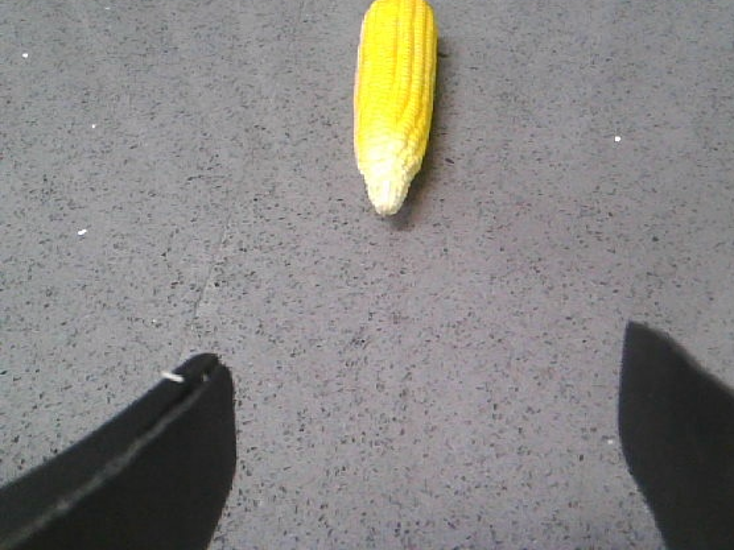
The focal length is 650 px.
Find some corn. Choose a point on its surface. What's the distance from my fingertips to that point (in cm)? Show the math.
Where the fingertips would meet: at (434, 396), depth ~ 11.7 cm
Corn: at (398, 49), depth ~ 39.5 cm
Ahead = object depth - fingertip depth = 39.5 - 11.7 = 27.8 cm
Right of the fingertips ~ -1.5 cm
Down from the fingertips ~ -13.4 cm
Distance = sqrt(ahead**2 + right**2 + down**2) = sqrt(27.8**2 + (-1.5)**2 + (-13.4)**2) = 30.9 cm
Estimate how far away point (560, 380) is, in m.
0.30
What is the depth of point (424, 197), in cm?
37.6
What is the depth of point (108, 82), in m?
0.45
